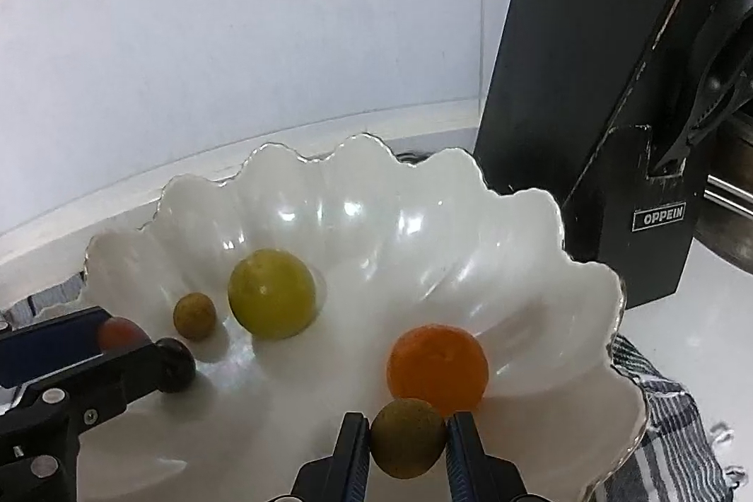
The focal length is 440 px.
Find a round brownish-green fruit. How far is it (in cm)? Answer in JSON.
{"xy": [406, 438], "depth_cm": 11.4}
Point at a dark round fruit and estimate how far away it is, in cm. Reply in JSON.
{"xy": [177, 363], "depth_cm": 20.3}
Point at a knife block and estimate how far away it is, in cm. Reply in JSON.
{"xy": [606, 104], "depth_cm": 15.5}
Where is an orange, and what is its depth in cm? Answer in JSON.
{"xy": [437, 369], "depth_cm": 18.2}
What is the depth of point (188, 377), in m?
0.209
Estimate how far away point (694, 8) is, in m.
0.098
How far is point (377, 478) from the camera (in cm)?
18.2
